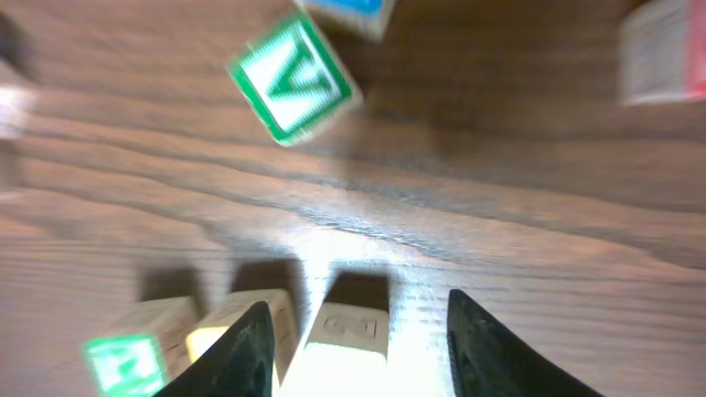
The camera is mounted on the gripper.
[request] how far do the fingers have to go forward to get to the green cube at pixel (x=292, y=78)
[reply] 1.6 inches
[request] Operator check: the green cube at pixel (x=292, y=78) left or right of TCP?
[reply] left
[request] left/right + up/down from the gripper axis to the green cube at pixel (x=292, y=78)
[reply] left 0.7 inches, up 2.3 inches
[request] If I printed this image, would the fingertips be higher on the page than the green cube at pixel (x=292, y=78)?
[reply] no
